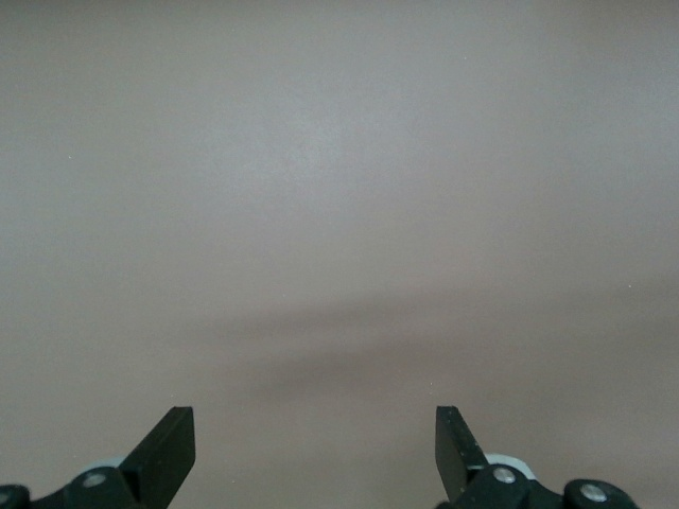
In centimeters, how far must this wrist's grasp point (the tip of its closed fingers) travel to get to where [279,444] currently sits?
52.9

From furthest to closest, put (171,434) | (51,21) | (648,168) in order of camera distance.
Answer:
1. (648,168)
2. (51,21)
3. (171,434)

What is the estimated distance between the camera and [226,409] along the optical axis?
0.62 metres

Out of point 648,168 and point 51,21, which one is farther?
point 648,168

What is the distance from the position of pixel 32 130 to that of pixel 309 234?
1.334ft

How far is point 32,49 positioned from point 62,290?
12.98 inches

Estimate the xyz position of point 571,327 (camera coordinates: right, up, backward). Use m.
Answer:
(0.351, -0.105, -0.628)

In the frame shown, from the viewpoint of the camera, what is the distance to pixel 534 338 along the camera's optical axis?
24.72 inches

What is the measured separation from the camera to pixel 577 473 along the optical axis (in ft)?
2.16

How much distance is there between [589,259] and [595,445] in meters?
0.30

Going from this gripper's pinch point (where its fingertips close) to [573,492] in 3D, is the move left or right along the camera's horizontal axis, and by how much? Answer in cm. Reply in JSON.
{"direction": "right", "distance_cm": 6.5}

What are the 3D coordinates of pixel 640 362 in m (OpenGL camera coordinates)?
(0.467, -0.162, -0.640)

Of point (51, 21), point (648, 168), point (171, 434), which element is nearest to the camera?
point (171, 434)

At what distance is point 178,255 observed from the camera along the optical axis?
59.1cm

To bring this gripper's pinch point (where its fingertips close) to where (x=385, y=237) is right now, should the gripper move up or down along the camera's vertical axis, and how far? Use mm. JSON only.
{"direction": "up", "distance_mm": 94}

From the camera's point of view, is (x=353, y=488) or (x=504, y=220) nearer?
(x=504, y=220)

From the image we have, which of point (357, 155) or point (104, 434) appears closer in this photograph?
point (357, 155)

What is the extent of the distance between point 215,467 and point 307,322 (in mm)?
271

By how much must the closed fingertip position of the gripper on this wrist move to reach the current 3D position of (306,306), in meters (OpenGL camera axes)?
(-0.044, -0.008, -0.444)

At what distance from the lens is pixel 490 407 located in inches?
25.18

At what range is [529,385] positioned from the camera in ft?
2.09

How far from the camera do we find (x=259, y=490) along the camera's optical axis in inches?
25.28

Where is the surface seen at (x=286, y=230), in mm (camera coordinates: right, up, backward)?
(-80, 41, -592)

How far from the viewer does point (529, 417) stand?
2.113 ft

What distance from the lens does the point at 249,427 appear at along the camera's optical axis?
629 mm

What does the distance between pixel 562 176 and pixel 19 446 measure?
0.91 meters

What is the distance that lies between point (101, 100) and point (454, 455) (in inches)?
24.97
